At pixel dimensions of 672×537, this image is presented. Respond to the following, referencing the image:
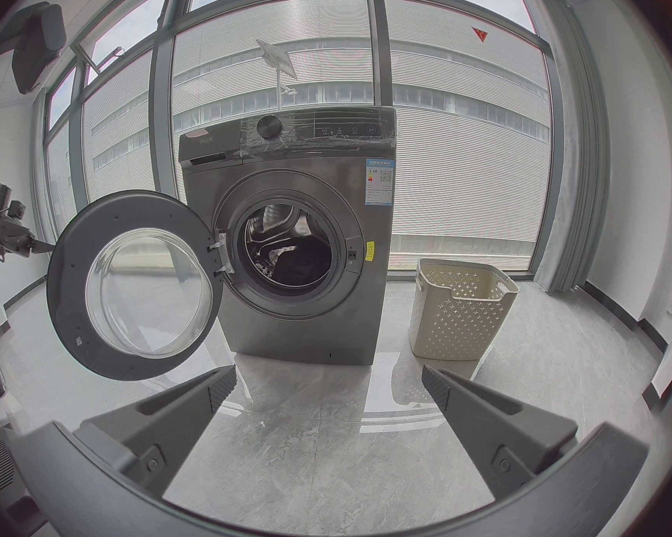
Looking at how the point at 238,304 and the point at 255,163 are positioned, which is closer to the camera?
the point at 255,163

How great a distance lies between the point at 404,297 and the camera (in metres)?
1.175

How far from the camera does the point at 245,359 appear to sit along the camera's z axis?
28.96 inches

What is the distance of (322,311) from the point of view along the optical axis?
0.618 metres

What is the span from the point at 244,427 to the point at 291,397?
0.186 m

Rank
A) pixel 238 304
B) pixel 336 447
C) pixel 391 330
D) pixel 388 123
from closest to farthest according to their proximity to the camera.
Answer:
pixel 388 123
pixel 336 447
pixel 238 304
pixel 391 330

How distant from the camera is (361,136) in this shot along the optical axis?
398mm

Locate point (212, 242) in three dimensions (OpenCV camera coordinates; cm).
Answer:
(-34.3, -7.2, 49.7)

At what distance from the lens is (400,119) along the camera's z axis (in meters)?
0.950

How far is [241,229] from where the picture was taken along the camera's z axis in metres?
0.521

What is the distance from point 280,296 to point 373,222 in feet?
1.186

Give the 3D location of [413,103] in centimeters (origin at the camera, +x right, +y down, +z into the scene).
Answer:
(44.7, -92.6, 89.1)

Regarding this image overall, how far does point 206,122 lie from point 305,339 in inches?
57.34

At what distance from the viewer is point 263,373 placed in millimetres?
688

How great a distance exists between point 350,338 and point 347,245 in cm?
32.8

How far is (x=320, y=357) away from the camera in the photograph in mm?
709

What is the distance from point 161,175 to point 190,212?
1.106 metres

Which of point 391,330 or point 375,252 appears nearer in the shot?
point 375,252

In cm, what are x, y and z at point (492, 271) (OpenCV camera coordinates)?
(68.7, 1.3, 74.9)

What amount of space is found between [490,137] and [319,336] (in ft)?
5.018

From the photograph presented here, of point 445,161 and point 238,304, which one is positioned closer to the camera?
point 238,304

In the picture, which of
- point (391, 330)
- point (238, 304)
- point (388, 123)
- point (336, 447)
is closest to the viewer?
point (388, 123)

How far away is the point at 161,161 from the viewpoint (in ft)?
3.162
